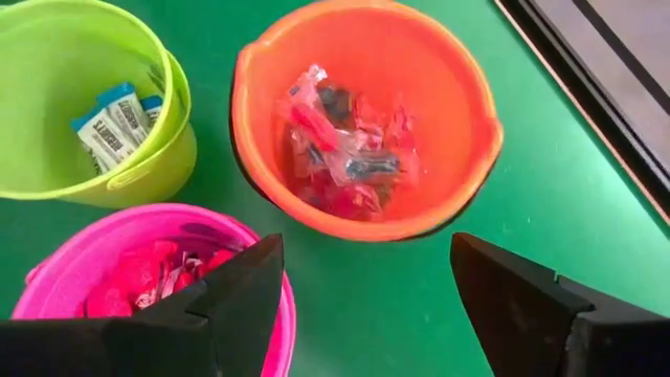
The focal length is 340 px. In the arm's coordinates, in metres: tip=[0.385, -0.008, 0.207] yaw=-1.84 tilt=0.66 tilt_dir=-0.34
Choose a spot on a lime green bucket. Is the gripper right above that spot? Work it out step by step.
Lime green bucket: pixel (77, 46)
Where the gripper would land: (340, 278)
Offset right in the picture ≈ -0.215 m
Offset up in the picture ≈ 0.173 m
Picture right, in the arm's axes = (cos(yaw), sin(yaw)) = (cos(-1.84), sin(-1.84)) = (-0.266, -0.964)
Picture up, in the arm's axes = (-sin(yaw), cos(yaw)) = (0.964, -0.266)
Move = offset right × picture right + offset up × picture up = -0.215 × (-0.266, -0.964) + 0.173 × (0.964, -0.266) = (0.224, 0.161) m
New position = tip + move = (0.385, -0.008) + (0.224, 0.161) = (0.609, 0.153) m
Distance to move = √(0.224² + 0.161²) = 0.276 m
Lined up (within 0.02 m)? 0.276 ≥ 0.02, so no
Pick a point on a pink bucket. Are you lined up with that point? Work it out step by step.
Pink bucket: pixel (61, 281)
Where the gripper would land: (340, 278)
Offset right in the picture ≈ -0.170 m
Offset up in the picture ≈ -0.008 m
Picture right, in the arm's axes = (cos(yaw), sin(yaw)) = (cos(-1.84), sin(-1.84)) = (-0.266, -0.964)
Picture up, in the arm's axes = (-sin(yaw), cos(yaw)) = (0.964, -0.266)
Move = offset right × picture right + offset up × picture up = -0.170 × (-0.266, -0.964) + (-0.008) × (0.964, -0.266) = (0.038, 0.166) m
New position = tip + move = (0.385, -0.008) + (0.038, 0.166) = (0.423, 0.158) m
Distance to move = √(0.038² + 0.166²) = 0.170 m
Lined up (within 0.02 m)? 0.170 ≥ 0.02, so no
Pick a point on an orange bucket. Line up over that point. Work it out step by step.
Orange bucket: pixel (387, 51)
Where the gripper would land: (340, 278)
Offset right in the picture ≈ 0.031 m
Offset up in the picture ≈ 0.165 m
Picture right, in the arm's axes = (cos(yaw), sin(yaw)) = (cos(-1.84), sin(-1.84)) = (-0.266, -0.964)
Picture up, in the arm's axes = (-sin(yaw), cos(yaw)) = (0.964, -0.266)
Move = offset right × picture right + offset up × picture up = 0.031 × (-0.266, -0.964) + 0.165 × (0.964, -0.266) = (0.151, -0.074) m
New position = tip + move = (0.385, -0.008) + (0.151, -0.074) = (0.536, -0.082) m
Distance to move = √(0.151² + (-0.074)²) = 0.168 m
Lined up before moving (within 0.02 m)? 0.168 ≥ 0.02, so no
